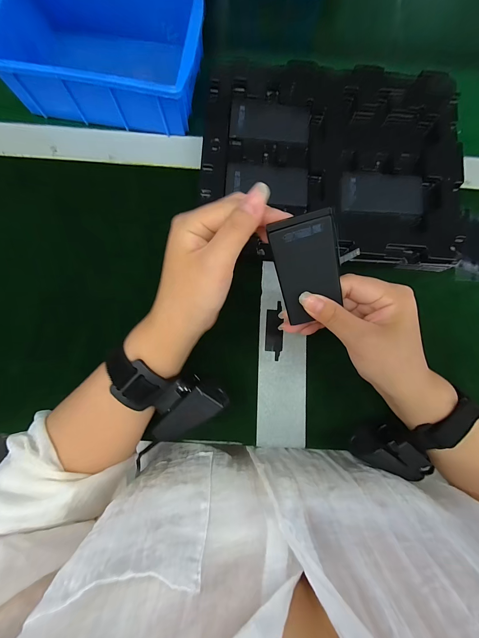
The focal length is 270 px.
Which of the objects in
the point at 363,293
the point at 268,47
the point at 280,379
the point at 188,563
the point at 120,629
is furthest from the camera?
the point at 268,47

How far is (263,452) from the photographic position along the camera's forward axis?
0.883 ft

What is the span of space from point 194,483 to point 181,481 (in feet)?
0.037

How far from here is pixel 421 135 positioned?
0.962 feet

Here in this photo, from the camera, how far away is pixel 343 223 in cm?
28.0

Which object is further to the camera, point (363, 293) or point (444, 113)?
point (444, 113)

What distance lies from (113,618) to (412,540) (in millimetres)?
188

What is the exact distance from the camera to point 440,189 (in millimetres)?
282

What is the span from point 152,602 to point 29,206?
38.0 cm

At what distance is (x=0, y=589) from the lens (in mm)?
149

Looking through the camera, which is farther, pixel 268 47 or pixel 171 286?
pixel 268 47

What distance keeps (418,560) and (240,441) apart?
0.511 ft

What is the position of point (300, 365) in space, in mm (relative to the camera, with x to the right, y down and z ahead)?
(65, 50, 284)

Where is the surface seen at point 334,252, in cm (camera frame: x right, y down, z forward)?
(6.8, -4.8, 19.2)

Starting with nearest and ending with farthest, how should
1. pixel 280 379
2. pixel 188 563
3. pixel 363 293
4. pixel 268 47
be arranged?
pixel 188 563 → pixel 363 293 → pixel 280 379 → pixel 268 47

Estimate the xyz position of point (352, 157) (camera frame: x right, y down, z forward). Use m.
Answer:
(0.123, -0.176, 0.289)

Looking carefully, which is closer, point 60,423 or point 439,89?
point 60,423

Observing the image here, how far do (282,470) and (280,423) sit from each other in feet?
0.167

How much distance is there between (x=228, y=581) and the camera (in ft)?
0.523

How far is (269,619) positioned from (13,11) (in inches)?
22.34

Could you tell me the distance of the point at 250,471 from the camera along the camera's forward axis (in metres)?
0.226

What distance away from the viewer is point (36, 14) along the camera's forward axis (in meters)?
0.306

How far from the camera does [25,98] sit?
0.961 feet
